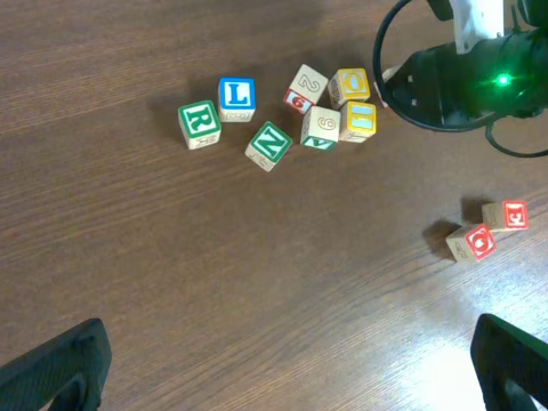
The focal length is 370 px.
Q: Which is the more faraway one, the spot at pixel [532, 32] or the spot at pixel [43, 21]? Reply in plain English.
A: The spot at pixel [43, 21], it's more distant.
Q: Say the depth of the spot at pixel [385, 338]. Reply in plain English.
A: That's 14.1 inches.
Q: How do the spot at pixel [509, 352] and the spot at pixel [340, 110] compare, which is closer to the camera? Reply in plain English.
A: The spot at pixel [509, 352], it seems.
Q: Looking at this photo, what's the depth of the spot at pixel [241, 254]? Reply in plain English.
A: Roughly 13.5 inches from the viewpoint.
Q: Give me the depth of the spot at pixel [78, 191]. Reply in plain English.
A: Its depth is about 12.8 inches.
